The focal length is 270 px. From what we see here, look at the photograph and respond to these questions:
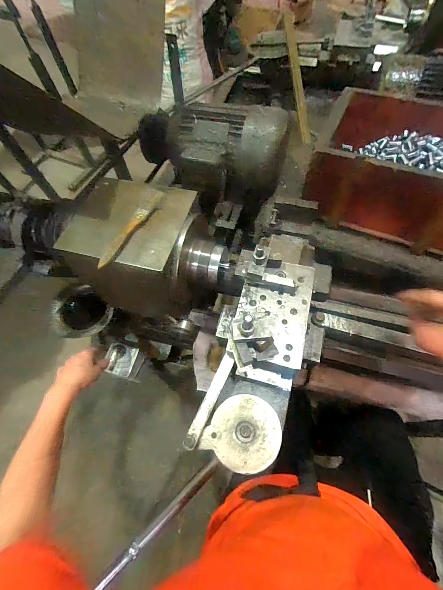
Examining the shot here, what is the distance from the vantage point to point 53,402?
448 millimetres

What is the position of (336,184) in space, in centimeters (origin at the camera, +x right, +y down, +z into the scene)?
(22.3, -21.4, 52.8)

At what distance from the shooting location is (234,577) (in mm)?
240

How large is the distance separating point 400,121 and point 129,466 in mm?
1460

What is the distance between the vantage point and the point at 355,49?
2.838 feet

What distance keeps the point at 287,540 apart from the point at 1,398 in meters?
1.658

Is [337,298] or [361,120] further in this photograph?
[361,120]

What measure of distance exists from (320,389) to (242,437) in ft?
0.891

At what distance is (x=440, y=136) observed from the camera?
579 mm

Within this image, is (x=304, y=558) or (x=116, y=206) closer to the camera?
(x=304, y=558)

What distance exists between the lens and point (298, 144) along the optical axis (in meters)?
0.949

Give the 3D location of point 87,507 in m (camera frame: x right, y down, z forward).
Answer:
(-0.501, 0.794, 1.015)

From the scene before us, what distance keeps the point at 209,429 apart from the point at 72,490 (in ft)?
3.195

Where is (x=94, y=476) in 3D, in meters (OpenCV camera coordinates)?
(-0.503, 0.720, 1.074)

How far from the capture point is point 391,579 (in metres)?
0.235

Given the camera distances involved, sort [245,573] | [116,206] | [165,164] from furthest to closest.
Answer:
[165,164] → [116,206] → [245,573]

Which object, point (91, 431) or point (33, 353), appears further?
point (33, 353)

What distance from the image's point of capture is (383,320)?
50.8cm

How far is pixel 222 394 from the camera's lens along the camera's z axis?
0.436 m

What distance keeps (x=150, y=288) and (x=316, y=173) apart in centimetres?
43.2

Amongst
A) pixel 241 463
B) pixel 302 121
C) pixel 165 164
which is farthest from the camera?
pixel 302 121

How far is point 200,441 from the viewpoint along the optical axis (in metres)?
0.388

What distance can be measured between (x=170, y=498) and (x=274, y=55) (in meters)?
1.801
